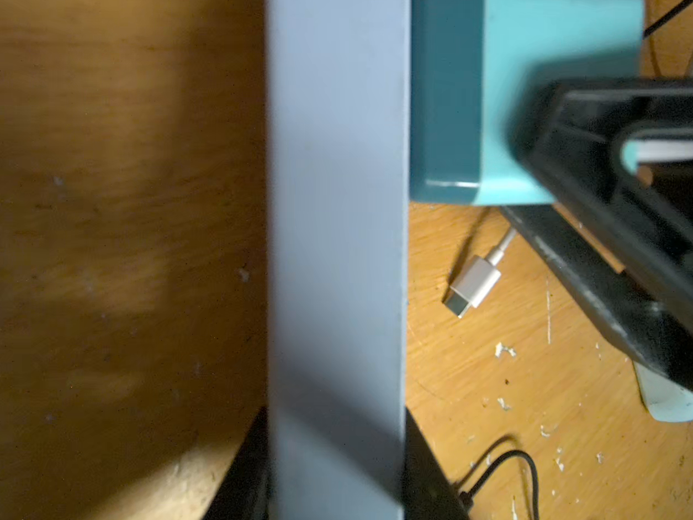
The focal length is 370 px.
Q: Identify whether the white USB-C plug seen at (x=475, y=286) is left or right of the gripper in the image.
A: right
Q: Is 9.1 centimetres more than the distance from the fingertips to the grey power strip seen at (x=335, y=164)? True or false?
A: true
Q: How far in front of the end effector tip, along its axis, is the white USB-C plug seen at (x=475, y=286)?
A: approximately 5.6 centimetres
